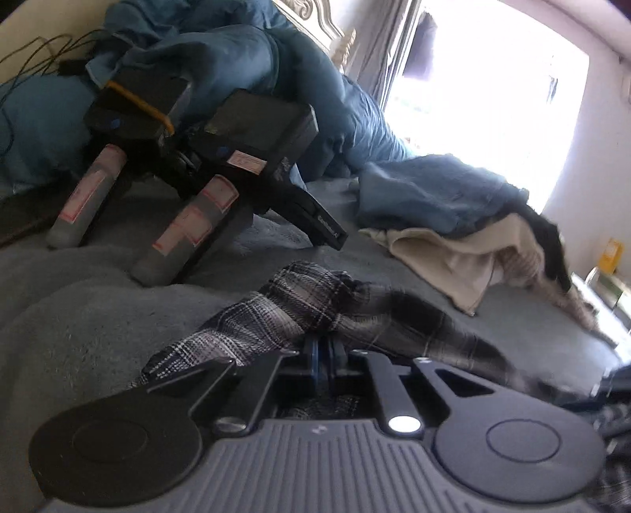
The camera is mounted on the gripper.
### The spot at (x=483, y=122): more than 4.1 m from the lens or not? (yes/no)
no

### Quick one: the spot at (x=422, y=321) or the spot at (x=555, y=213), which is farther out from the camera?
the spot at (x=555, y=213)

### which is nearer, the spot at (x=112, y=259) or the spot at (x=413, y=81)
the spot at (x=112, y=259)

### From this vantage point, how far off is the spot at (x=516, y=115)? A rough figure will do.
about 2.0 m

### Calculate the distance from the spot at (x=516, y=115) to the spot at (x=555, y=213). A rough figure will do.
about 1.0 m

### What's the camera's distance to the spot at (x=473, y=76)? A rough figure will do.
about 1.9 m

